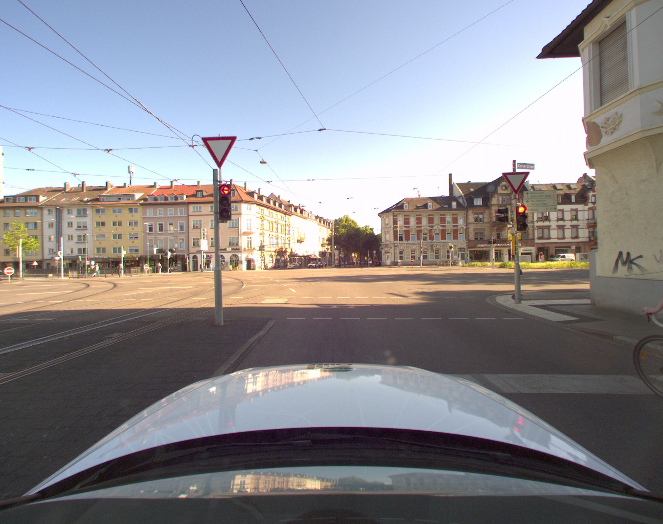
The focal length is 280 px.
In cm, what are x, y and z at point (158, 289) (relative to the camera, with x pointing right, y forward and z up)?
(-918, 1450, -145)

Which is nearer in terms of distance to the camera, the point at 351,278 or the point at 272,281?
the point at 272,281

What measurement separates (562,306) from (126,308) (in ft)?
42.8

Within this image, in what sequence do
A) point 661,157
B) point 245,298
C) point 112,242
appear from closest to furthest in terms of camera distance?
point 661,157 < point 245,298 < point 112,242

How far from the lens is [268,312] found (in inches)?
306

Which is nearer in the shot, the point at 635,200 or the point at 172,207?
the point at 635,200

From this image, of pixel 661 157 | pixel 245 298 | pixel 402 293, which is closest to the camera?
pixel 661 157

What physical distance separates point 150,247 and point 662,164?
68.7m

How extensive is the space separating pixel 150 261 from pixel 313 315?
63.9 meters

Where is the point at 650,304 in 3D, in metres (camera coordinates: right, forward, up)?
(3.35, 3.01, -0.45)

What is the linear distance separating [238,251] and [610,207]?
56799 millimetres

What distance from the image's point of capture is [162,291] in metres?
13.7

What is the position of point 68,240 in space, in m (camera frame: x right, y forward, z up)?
(-55.64, 57.40, 4.40)

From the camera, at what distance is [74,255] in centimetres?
5737

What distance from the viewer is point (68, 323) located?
21.4ft

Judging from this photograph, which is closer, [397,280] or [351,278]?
[397,280]

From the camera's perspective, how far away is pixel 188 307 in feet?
28.7

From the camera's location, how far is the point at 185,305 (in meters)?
9.18

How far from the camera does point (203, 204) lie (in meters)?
57.5

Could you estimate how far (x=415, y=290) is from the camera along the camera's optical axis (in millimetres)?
12857

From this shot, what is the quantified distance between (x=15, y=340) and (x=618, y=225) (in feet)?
44.6

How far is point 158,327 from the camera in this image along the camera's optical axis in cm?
599

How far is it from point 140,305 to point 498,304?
11848 millimetres
